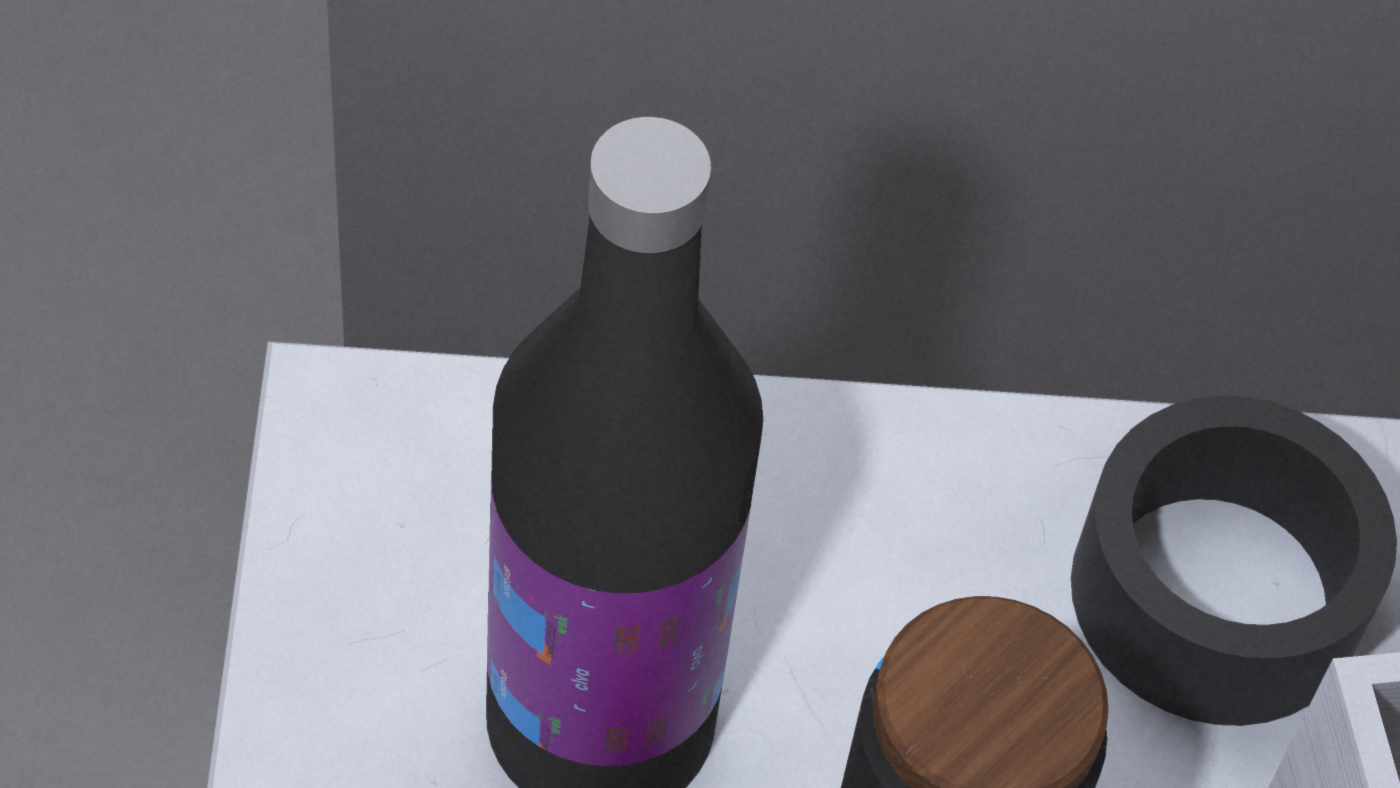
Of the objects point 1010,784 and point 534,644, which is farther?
point 534,644

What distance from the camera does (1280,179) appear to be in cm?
143.5

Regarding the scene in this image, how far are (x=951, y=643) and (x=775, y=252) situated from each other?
0.63m

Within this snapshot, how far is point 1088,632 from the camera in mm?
1056

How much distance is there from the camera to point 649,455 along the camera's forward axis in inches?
33.17

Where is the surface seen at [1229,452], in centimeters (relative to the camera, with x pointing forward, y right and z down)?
(106.7, 18.1, 2.0)

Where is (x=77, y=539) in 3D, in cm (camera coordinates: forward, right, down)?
(207.4, -41.3, 9.7)

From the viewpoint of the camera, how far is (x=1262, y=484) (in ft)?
3.54

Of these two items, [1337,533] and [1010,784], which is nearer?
[1010,784]

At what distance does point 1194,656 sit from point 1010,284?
51.9cm

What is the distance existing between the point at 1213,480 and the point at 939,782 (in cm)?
25.6

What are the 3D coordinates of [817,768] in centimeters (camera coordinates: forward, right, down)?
(102.7, 3.9, 12.3)

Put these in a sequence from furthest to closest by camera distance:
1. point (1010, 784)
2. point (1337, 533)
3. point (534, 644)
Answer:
point (1337, 533), point (534, 644), point (1010, 784)

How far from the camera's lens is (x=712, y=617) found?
92.4 cm

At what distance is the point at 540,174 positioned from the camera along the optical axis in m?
1.45

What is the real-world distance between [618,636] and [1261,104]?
0.59m

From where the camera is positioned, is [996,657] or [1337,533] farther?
[1337,533]

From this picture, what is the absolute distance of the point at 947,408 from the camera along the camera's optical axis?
1107 mm

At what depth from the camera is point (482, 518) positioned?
1070mm

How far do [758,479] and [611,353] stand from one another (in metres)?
0.27

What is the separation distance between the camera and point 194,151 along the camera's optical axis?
225.3cm

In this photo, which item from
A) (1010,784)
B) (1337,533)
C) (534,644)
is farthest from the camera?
(1337,533)

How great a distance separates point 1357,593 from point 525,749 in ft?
0.91
